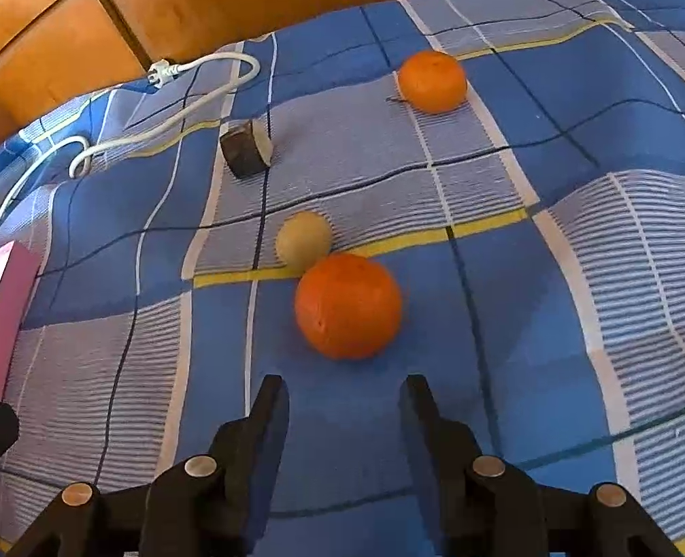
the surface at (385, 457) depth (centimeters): 13.2
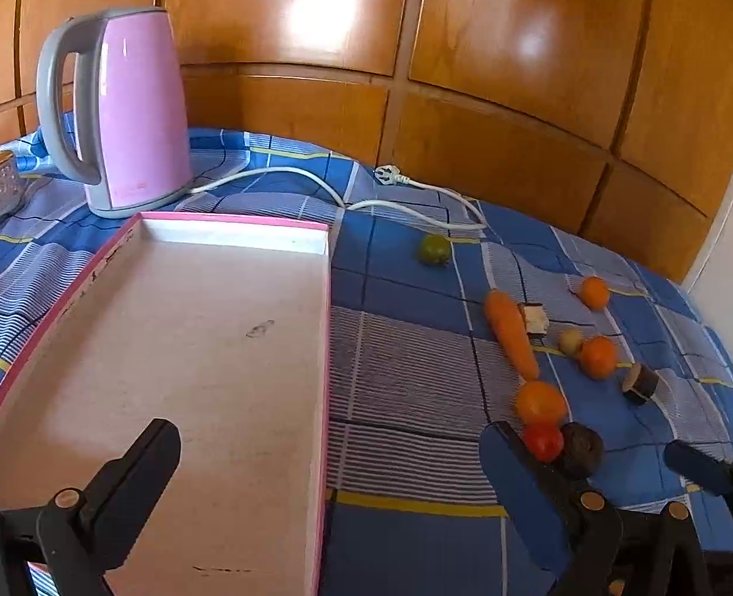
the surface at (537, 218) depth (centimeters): 57.0
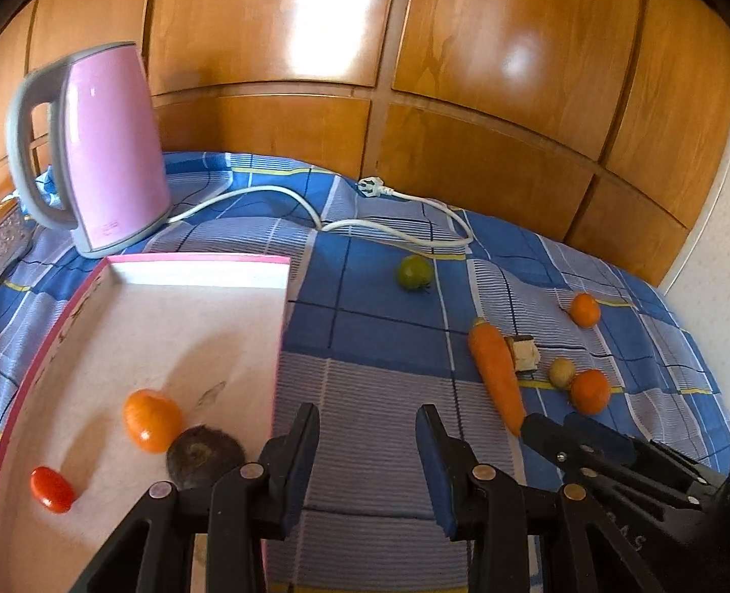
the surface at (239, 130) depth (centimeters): 39.9
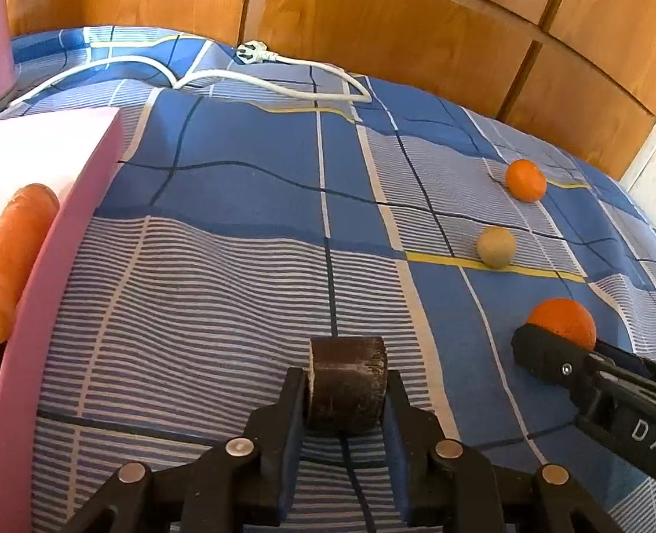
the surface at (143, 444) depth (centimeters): 9.2
